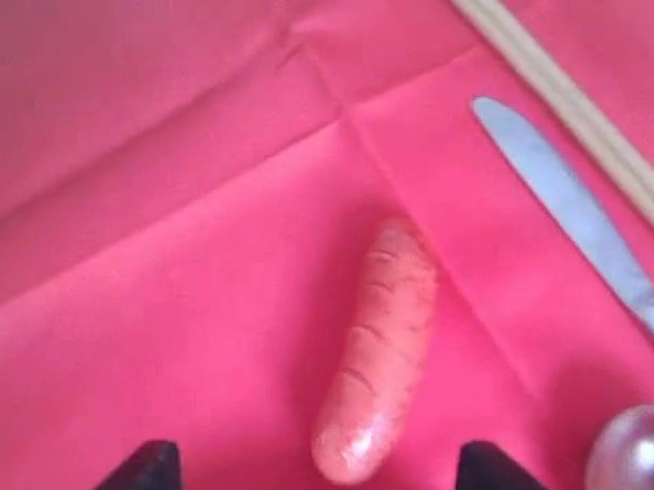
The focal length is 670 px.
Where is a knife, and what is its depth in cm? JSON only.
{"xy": [593, 233], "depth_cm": 24.8}
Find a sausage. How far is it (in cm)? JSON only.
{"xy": [381, 349], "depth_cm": 21.9}
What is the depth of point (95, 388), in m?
0.258
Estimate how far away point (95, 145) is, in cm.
28.9
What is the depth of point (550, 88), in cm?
26.4
